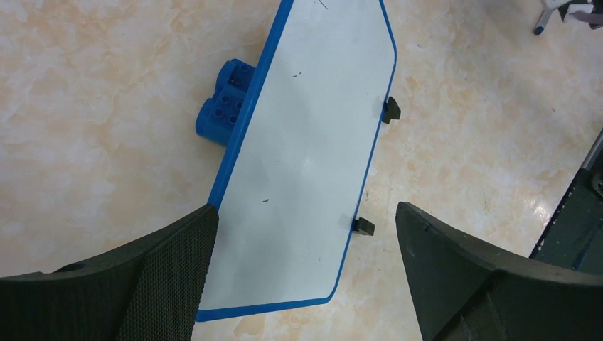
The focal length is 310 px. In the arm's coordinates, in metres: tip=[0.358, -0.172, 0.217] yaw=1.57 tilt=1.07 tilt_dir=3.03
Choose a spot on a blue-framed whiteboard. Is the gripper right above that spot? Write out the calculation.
Blue-framed whiteboard: at (285, 195)
Where the gripper would land: (288, 216)
Error right in the picture ≈ -0.003 m
Error up in the picture ≈ 0.013 m
Picture right, in the arm's axes = (cos(yaw), sin(yaw)) = (cos(1.57), sin(1.57)) = (0.001, 1.000)
Picture up, in the arm's axes = (-sin(yaw), cos(yaw)) = (-1.000, 0.001)
Move = error right · picture right + error up · picture up = -0.003 · (0.001, 1.000) + 0.013 · (-1.000, 0.001) = (-0.013, -0.003) m
Goal = tip + move = (0.358, -0.172) + (-0.013, -0.003) = (0.345, -0.175) m
Length of the move = √((-0.013)² + (-0.003)²) = 0.013 m
Lined up (within 0.02 m)? 0.013 < 0.02, so yes
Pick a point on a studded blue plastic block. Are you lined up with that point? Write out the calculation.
Studded blue plastic block: at (218, 113)
Where the gripper would land: (288, 216)
Error right in the picture ≈ -0.060 m
Error up in the picture ≈ 0.105 m
Picture right, in the arm's axes = (cos(yaw), sin(yaw)) = (cos(1.57), sin(1.57)) = (0.001, 1.000)
Picture up, in the arm's axes = (-sin(yaw), cos(yaw)) = (-1.000, 0.001)
Move = error right · picture right + error up · picture up = -0.060 · (0.001, 1.000) + 0.105 · (-1.000, 0.001) = (-0.105, -0.060) m
Goal = tip + move = (0.358, -0.172) + (-0.105, -0.060) = (0.253, -0.232) m
Length of the move = √((-0.105)² + (-0.060)²) = 0.121 m
Lined up (within 0.02 m)? 0.121 ≥ 0.02, so no
